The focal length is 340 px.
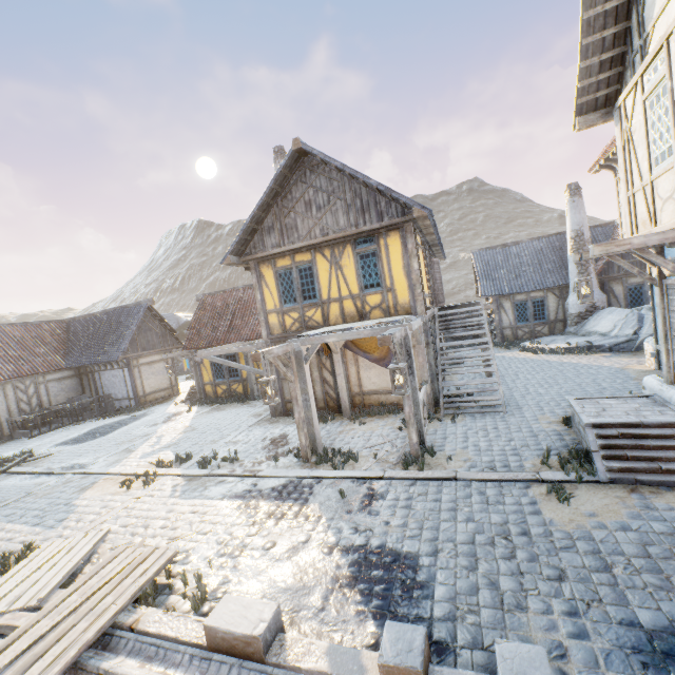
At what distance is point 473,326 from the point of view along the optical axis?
1323cm

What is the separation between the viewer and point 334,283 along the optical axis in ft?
37.4

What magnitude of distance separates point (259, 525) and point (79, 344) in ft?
66.5

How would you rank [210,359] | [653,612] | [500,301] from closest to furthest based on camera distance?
1. [653,612]
2. [210,359]
3. [500,301]

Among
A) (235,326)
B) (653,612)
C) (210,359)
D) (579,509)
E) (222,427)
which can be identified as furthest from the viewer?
(235,326)

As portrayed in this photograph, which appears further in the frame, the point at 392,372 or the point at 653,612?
the point at 392,372

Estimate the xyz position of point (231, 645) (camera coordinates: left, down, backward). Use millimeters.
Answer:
(1133, 3297, -3607)

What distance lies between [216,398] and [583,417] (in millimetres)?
15623

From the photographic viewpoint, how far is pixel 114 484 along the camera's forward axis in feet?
29.5

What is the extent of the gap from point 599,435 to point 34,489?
45.8 ft

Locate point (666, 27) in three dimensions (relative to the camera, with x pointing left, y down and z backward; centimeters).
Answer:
(-551, -519, -566)

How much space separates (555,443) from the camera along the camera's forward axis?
23.9 ft

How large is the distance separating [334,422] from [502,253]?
16462 mm

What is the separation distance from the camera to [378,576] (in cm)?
448

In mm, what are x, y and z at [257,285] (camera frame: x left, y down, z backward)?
(2929, -1920, -12414)

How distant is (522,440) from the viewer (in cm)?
766

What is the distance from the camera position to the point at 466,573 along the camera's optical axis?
4297 mm

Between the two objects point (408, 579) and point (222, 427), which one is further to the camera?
point (222, 427)

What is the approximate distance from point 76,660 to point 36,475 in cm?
967

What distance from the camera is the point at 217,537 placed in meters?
5.91

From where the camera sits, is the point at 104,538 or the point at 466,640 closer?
the point at 466,640

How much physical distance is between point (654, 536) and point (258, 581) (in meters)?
5.30

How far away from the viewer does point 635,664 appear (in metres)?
3.02
